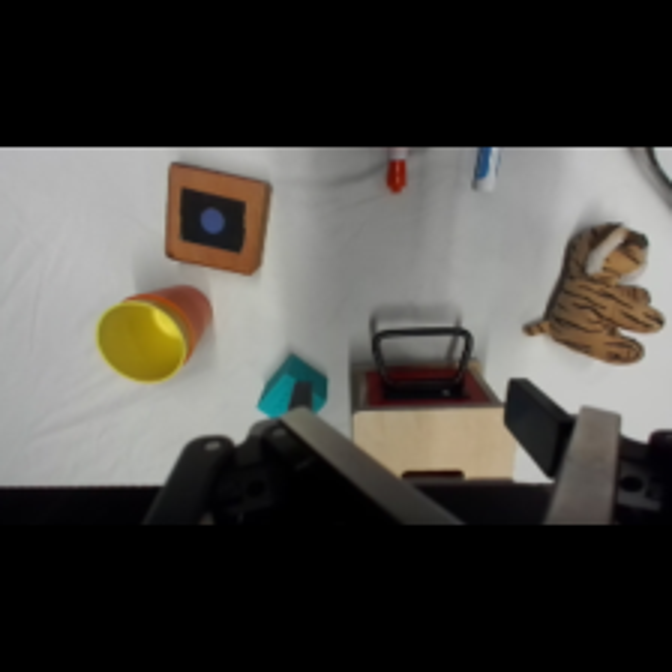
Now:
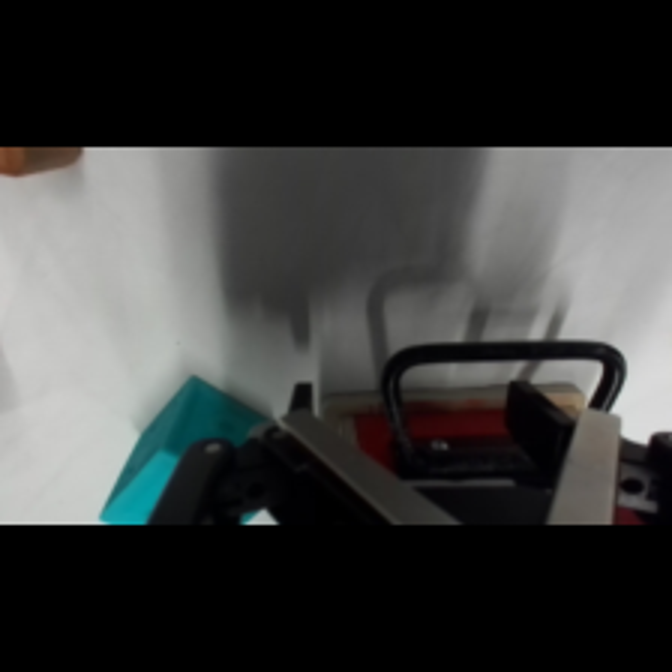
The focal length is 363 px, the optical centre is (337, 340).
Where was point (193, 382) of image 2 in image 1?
[292, 356]
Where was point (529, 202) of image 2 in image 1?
[432, 273]
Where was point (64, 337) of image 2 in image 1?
[242, 335]
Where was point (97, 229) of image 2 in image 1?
[262, 291]
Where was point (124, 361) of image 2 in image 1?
[264, 346]
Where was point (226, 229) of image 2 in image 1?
[310, 289]
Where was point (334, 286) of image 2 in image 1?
[353, 311]
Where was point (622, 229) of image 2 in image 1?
[477, 282]
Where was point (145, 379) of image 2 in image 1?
[271, 355]
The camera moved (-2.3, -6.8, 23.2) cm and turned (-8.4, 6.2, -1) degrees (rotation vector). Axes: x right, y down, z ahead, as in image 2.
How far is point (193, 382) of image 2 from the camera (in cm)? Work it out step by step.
Same point in image 1: (292, 356)
Lens distortion: small
Corrected for the turn = (292, 356) rotated by (8.4, -6.2, 1) degrees = (251, 301)
Disparity in y = 301 − 382 = -81 px
Pixels from centre = 301 − 340 = -39 px
Depth = (focal length × move down − pixels from centre × move ahead) ÷ disparity = (363 × (-6.8) − (-39) × 23.2) ÷ (-81) = (-2468.4 − (-904.8)) ÷ (-81) = -1563.6 ÷ (-81) = 19.3 cm
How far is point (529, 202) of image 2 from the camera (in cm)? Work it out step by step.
Same point in image 1: (432, 273)
Lens distortion: small
Corrected for the turn = (432, 273) rotated by (8.4, -6.2, 1) degrees = (395, 220)
Disparity in x = 395 − 529 = -134 px
Pixels from centre = 395 − 337 = 58 px
Depth = (focal length × move right − pixels from centre × move ahead) ÷ disparity = (363 × (-2.3) − 58 × 23.2) ÷ (-134) = (-834.9 − 1345.6) ÷ (-134) = -2180.5 ÷ (-134) = 16.3 cm
